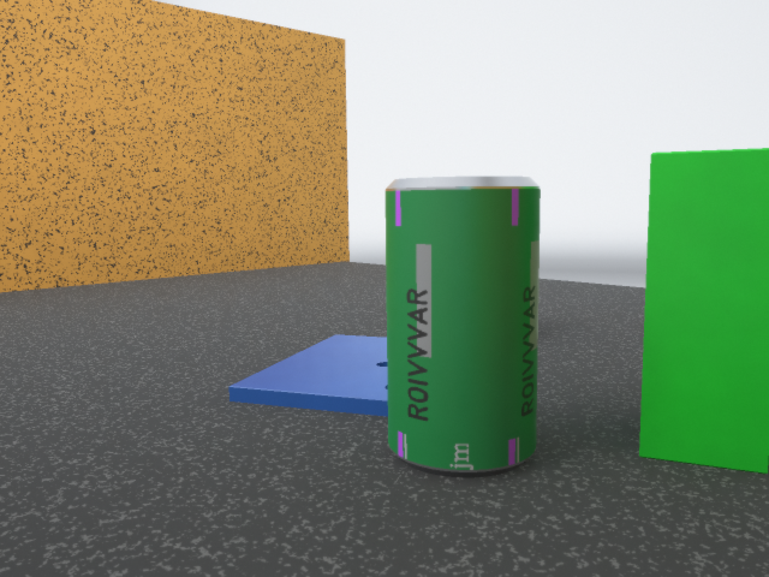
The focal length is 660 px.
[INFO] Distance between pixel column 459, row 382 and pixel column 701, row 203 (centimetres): 12 centimetres
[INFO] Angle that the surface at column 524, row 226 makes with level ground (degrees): 90°
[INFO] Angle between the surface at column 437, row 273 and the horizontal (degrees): 90°
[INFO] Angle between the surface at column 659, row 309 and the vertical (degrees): 0°
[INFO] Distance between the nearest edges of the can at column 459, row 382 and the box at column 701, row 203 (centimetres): 4 centimetres
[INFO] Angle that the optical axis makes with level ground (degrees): 7°
